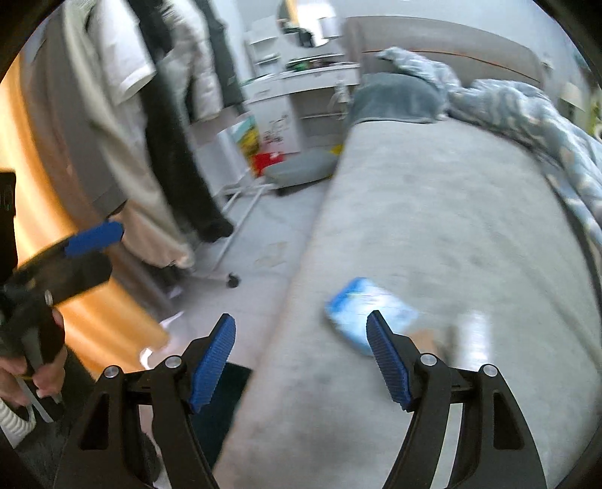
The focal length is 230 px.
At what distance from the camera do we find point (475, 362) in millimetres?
125

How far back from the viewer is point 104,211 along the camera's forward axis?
1.086ft

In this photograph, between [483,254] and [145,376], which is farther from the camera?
[483,254]

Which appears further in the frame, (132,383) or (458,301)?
(458,301)

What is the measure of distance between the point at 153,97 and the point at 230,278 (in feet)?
2.189

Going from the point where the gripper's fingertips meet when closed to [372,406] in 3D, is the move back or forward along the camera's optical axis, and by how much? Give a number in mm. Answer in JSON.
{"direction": "forward", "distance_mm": 19}

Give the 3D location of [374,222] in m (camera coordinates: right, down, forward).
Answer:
(0.103, -0.043, 0.311)

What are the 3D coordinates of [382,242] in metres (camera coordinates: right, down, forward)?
(0.104, -0.013, 0.278)

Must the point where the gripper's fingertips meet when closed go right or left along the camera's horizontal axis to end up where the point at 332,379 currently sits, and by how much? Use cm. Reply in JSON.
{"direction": "right", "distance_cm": 2.7}

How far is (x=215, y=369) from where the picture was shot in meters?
0.081

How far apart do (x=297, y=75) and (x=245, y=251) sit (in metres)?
1.128

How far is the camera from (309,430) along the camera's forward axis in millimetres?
146

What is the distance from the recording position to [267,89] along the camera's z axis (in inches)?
47.97

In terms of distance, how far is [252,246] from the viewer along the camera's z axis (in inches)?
40.30

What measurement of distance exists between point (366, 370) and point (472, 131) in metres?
0.830

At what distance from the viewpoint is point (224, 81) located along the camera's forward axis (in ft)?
2.328

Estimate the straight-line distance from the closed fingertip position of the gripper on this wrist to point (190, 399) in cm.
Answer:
8.2

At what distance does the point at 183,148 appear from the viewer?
0.466 m

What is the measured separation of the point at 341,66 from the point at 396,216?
4.253ft

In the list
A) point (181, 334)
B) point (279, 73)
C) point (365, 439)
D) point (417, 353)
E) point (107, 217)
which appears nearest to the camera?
point (417, 353)

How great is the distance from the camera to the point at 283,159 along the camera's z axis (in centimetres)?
159.8

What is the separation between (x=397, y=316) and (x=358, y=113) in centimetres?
83.4

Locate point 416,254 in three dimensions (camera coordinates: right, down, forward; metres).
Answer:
(0.137, 0.002, 0.250)

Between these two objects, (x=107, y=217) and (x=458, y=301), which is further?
(x=107, y=217)

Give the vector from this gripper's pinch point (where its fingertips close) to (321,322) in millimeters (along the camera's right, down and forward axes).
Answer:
(20, 32, 93)

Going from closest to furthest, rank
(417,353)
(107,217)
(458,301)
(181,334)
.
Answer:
(417,353), (458,301), (107,217), (181,334)

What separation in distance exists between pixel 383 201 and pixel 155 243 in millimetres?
572
